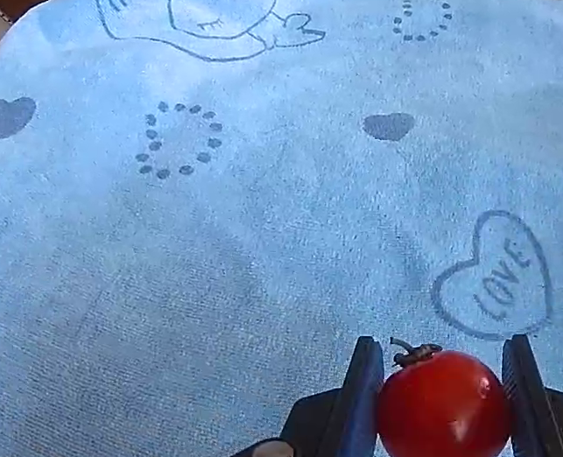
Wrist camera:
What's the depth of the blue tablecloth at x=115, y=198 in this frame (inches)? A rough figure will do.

10

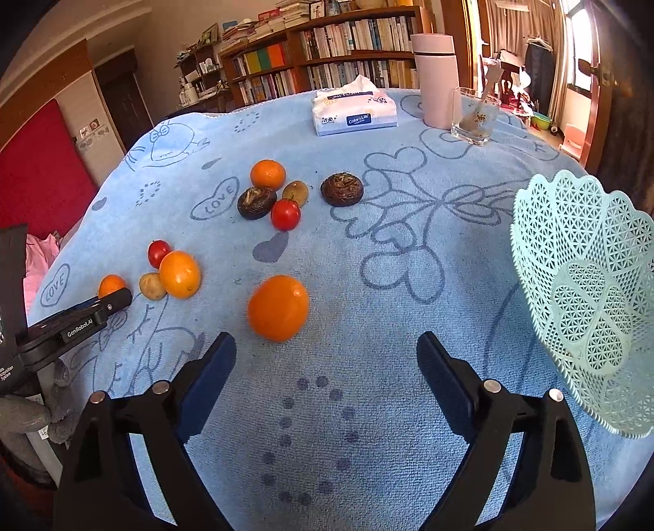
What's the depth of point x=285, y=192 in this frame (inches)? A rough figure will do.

9

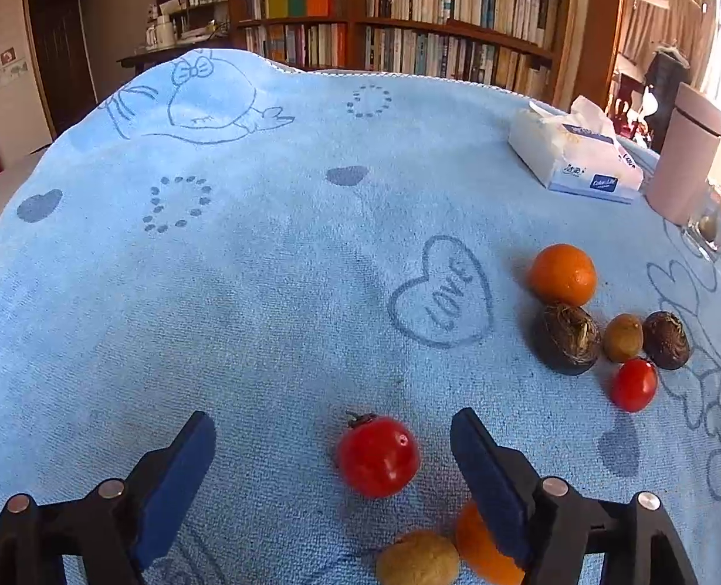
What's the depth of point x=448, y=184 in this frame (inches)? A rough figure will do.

10

